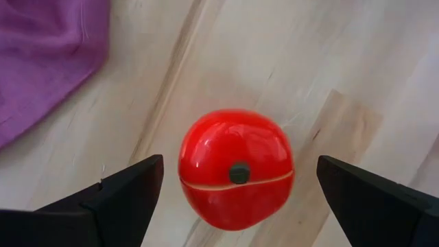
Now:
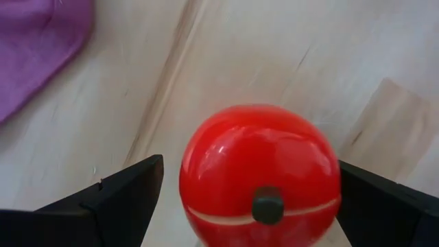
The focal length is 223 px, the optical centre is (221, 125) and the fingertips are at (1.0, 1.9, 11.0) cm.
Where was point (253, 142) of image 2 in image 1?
[230, 133]
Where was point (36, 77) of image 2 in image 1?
[59, 92]
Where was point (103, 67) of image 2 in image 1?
[113, 84]
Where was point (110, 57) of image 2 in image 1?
[119, 76]
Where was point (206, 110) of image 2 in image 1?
[196, 117]
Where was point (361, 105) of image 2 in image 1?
[317, 109]
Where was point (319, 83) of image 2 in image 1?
[284, 94]
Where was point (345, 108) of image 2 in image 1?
[305, 112]
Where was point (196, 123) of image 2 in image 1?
[188, 127]
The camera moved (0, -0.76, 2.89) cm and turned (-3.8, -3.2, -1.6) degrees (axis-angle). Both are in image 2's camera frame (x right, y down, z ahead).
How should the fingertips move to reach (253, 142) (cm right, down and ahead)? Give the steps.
In image 1: (230, 133)
Lens distortion: small
With the camera's turn undone = (230, 133) rotated by (3.8, 3.2, 1.6) degrees = (242, 119)
Disparity in y = 119 - 142 = -23 px
Pixels from centre = 119 - 125 = -6 px
Depth = (focal length × move down - pixels from centre × move ahead) / disparity = (223 × (-0.76) - (-6) × 2.89) / (-23) = (-169.48 - (-17.34)) / (-23) = -152.14 / (-23) = 6.6 cm
Right of the camera = (x - centre x) × depth / focal length = (253 - 221) × 6.6 / 223 = 0.9 cm
Down from the camera = (y - centre y) × depth / focal length = (142 - 125) × 6.6 / 223 = 0.5 cm
Offset = (right, down, depth) - fingertips = (0.9, 0.5, 6.6) - (1.0, 1.9, 11.0) = (-0.1, -1.4, -4.4) cm
Between the fingers? no
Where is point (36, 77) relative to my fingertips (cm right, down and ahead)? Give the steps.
In image 1: (59, 92)
Lens distortion: small
With the camera's turn undone = (59, 92) rotated by (3.8, 3.2, 1.6) degrees = (77, 74)
Disparity in x = 77 - 36 = 41 px
Pixels from centre = 77 - 221 = -144 px
Depth = (focal length × move right - pixels from centre × move ahead) / disparity = (223 × 0 - (-144) × 2.89) / 41 = (0 - (-416.16)) / 41 = 416.16 / 41 = 10.2 cm
Right of the camera = (x - centre x) × depth / focal length = (36 - 221) × 10.2 / 223 = -8.5 cm
Down from the camera = (y - centre y) × depth / focal length = (77 - 125) × 10.2 / 223 = -2.2 cm
Offset = (right, down, depth) - fingertips = (-8.5, -2.2, 10.2) - (1.0, 1.9, 11.0) = (-9.5, -4.1, -0.8) cm
Between the fingers? no
